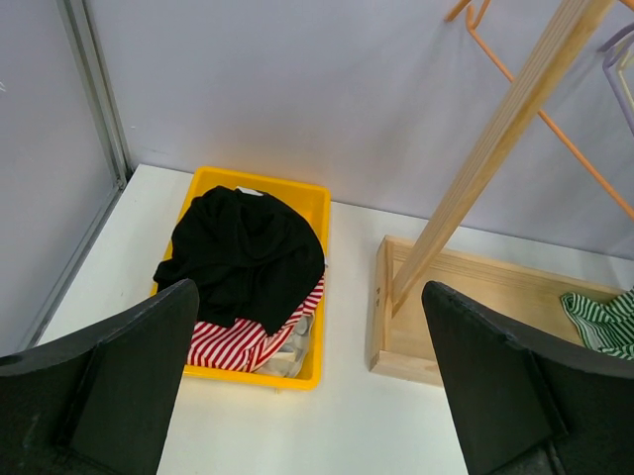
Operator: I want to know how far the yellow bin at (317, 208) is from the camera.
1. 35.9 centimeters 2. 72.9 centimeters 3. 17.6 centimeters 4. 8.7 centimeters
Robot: 2. 72.9 centimeters
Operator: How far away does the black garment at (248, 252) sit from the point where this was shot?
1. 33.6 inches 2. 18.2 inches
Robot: 2. 18.2 inches
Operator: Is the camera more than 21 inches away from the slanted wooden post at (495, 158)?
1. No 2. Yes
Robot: 1. No
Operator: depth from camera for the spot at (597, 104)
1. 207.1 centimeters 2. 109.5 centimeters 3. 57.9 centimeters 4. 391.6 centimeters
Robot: 3. 57.9 centimeters
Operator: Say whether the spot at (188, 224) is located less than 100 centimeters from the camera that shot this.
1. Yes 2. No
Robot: 1. Yes
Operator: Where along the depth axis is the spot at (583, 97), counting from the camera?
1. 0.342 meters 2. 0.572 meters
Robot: 2. 0.572 meters
